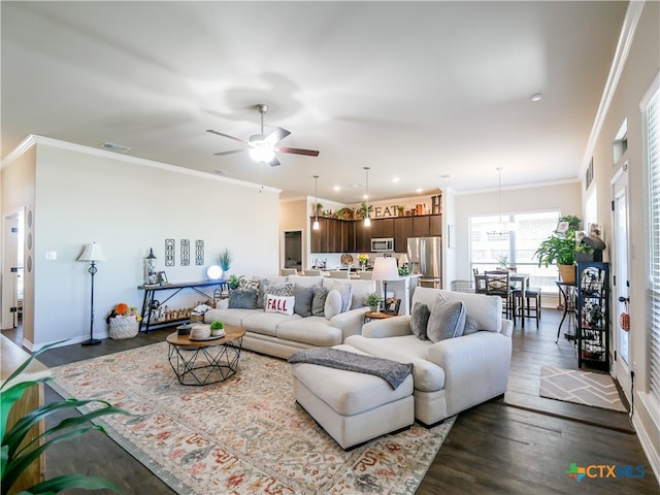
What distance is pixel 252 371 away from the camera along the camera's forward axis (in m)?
3.66

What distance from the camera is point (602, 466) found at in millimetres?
2043

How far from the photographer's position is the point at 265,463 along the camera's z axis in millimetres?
2105

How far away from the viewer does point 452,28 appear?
2.32 m

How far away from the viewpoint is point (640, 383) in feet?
7.86

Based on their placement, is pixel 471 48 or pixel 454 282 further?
pixel 454 282

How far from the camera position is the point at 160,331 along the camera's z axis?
559 centimetres

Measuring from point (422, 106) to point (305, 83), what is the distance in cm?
128

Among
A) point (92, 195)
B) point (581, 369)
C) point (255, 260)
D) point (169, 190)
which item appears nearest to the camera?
point (581, 369)

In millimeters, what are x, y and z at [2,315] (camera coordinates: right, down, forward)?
(-5661, 1168, 5699)

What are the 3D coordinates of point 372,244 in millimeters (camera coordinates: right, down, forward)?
(1230, -74, 9477)

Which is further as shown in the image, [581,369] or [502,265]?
[502,265]

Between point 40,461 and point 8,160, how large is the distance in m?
6.23

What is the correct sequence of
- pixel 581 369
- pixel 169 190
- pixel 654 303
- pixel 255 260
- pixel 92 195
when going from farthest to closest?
pixel 255 260, pixel 169 190, pixel 92 195, pixel 581 369, pixel 654 303

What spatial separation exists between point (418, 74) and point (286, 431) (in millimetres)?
3123

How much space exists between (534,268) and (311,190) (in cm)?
551

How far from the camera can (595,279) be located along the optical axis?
3707 millimetres

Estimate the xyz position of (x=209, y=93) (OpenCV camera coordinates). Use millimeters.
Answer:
(-1178, -1512, 3232)

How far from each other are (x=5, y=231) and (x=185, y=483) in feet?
20.6

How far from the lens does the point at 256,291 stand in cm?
497

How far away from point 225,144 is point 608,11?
4246mm

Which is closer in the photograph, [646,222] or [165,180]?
[646,222]

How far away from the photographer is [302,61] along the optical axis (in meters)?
2.71
